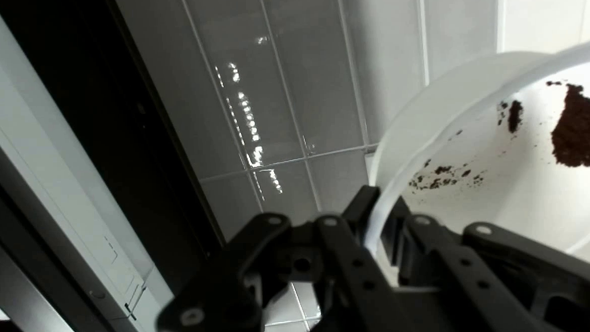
<question>Is the point at (x=437, y=323) nearer than 4.2 inches to the camera or not?</question>
<answer>Yes.</answer>
<question>Tell me the distance from the viewpoint to the point at (x=127, y=185). Tell me briefly.</question>
<answer>Around 18.5 inches.</answer>
<question>which of the point at (x=113, y=293) and the point at (x=453, y=51) does the camera see from farther away
Tell me briefly.</question>
<answer>Farther: the point at (x=453, y=51)</answer>
<question>Could you estimate how far the point at (x=442, y=11) is from the camera? Tell me briefly.</question>
<answer>Estimated at 19.7 inches.</answer>
